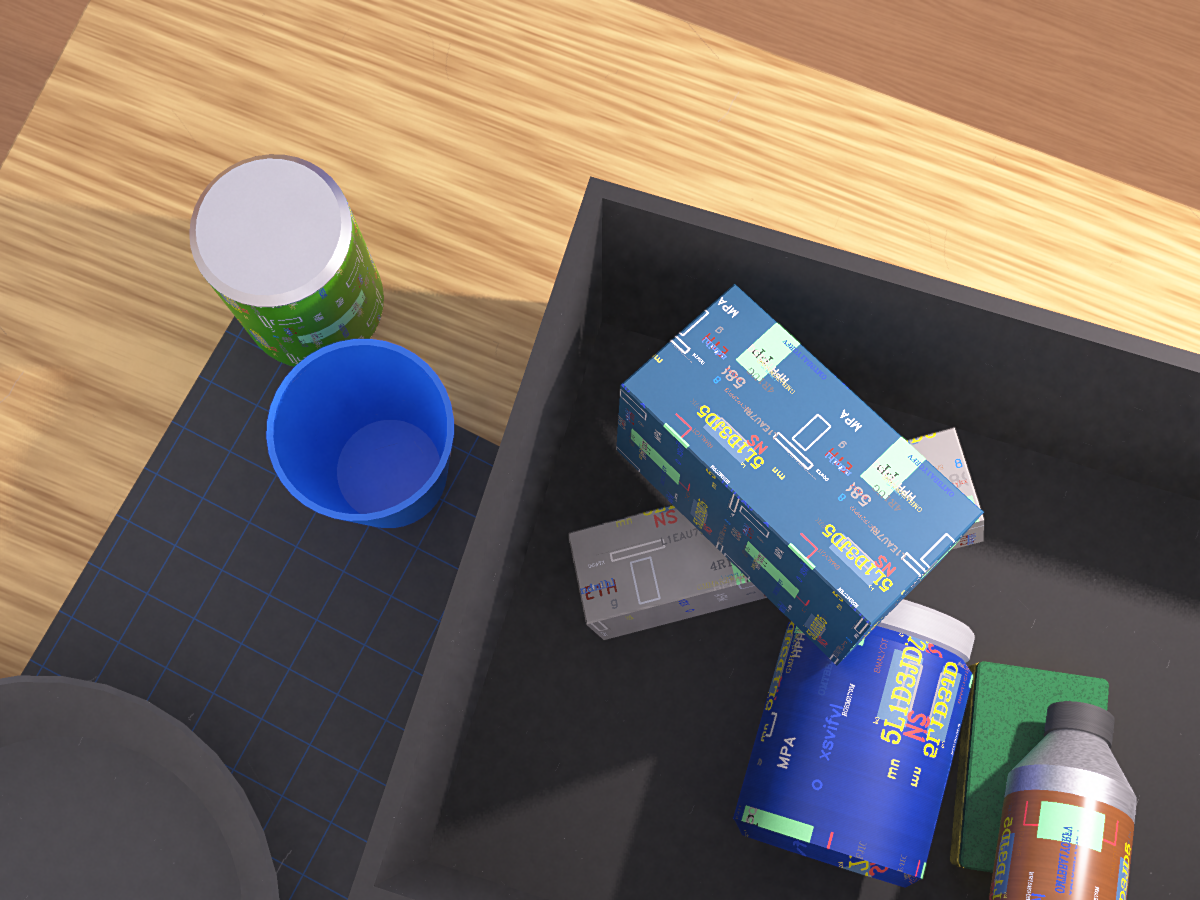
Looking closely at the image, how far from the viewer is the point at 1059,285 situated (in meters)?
0.764

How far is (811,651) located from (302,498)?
0.779 feet

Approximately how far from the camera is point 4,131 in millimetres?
1558

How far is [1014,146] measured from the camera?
782 millimetres

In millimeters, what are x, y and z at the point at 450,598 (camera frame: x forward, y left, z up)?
(556, 58, -57)

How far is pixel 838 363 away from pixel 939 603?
0.133 m

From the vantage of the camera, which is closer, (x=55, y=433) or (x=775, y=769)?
(x=775, y=769)

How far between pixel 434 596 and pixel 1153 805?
36.8cm

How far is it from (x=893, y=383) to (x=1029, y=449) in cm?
9.0

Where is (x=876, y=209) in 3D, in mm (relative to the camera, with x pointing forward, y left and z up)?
(774, -149, 129)

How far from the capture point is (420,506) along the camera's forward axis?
678 mm

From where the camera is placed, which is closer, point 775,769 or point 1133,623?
point 775,769

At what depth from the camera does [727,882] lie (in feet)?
2.276

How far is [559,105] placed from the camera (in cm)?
78.7

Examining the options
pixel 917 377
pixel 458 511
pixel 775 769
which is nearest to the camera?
pixel 775 769

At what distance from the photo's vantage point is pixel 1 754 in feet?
2.314

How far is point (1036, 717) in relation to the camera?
2.255 feet
